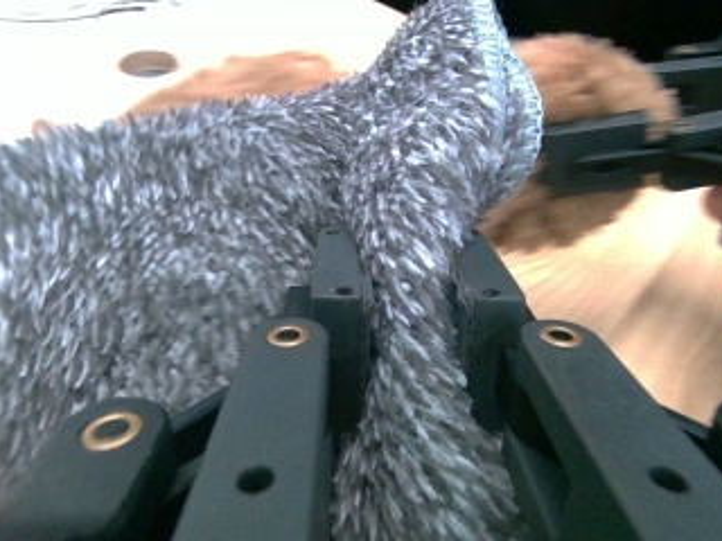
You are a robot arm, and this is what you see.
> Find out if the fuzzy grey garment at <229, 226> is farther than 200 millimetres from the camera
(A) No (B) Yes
(A)
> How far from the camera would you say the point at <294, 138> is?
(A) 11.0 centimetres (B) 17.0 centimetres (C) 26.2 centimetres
(A)
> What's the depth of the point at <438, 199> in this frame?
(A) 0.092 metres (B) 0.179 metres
(A)
